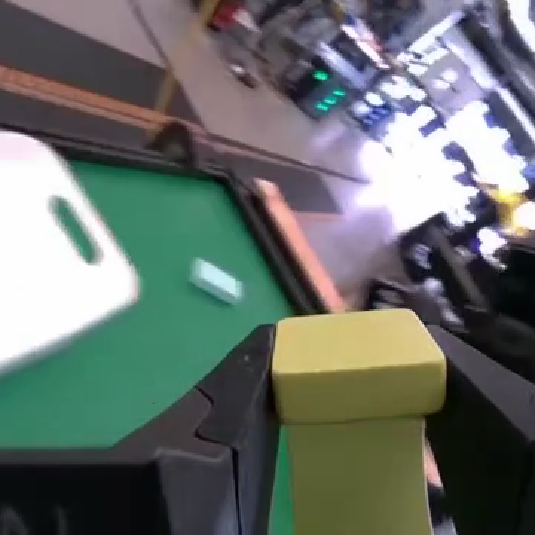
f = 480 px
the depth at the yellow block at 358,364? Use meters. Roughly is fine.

approximately 0.08 m

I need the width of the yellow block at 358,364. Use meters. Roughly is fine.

approximately 0.03 m

